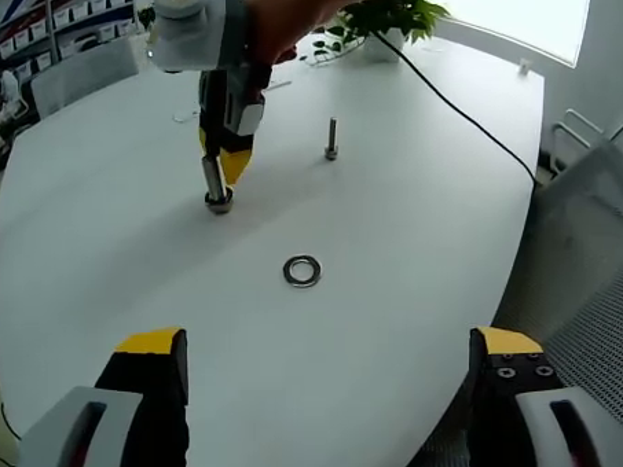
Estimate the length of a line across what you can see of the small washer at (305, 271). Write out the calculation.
True size ≈ 3.4 cm
Edge pixels: (283, 271), (321, 271)
Size in pixels = 321 - 283 = 38 px
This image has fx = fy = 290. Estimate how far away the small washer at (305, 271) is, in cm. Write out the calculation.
Distance = focal length * true size / size in pixels = 290 * 3.4 / 38 = 25.9 cm
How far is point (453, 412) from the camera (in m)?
0.161
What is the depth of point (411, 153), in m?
0.423
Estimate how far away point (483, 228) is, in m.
0.307
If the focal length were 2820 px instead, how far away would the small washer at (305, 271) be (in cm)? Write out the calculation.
Distance = focal length * true size / size in pixels = 2820 * 3.4 / 38 = 252.3 cm
